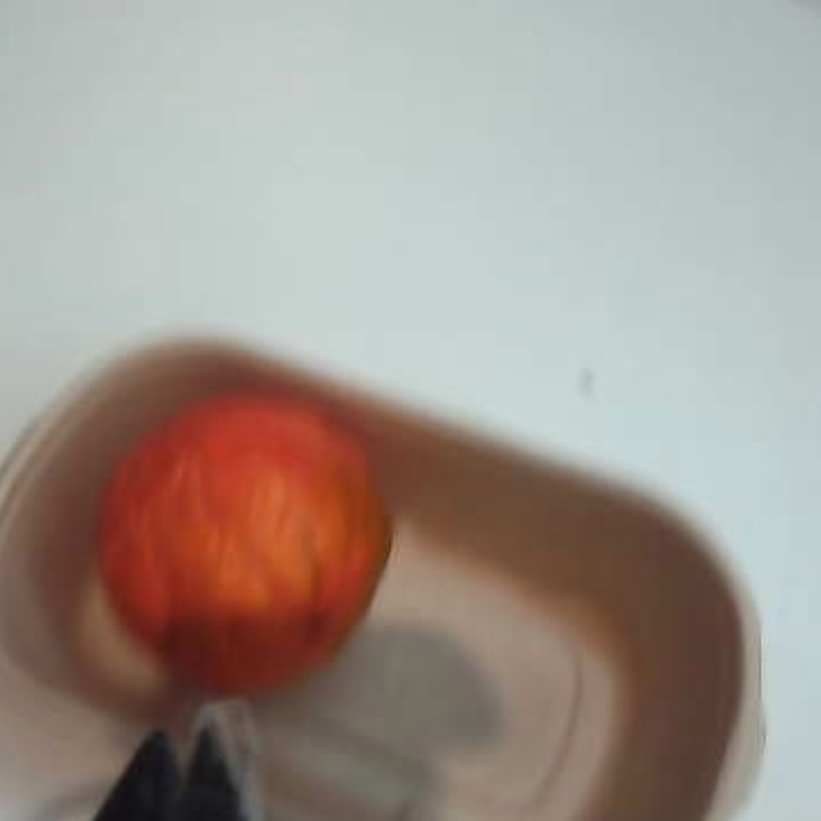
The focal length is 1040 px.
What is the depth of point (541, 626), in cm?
29.1
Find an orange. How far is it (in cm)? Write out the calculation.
Position in the image: (244, 539)
Opposite edges: (122, 626), (363, 458)
Apparent span = √((363 − 122)² + (626 − 458)²) = 294 px
Actual span ≈ 7.1 cm
Depth = focal length × actual span ÷ apparent span = 1040 × 7.1 ÷ 294 = 25.1 cm
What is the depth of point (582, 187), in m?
0.385
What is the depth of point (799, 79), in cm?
40.9
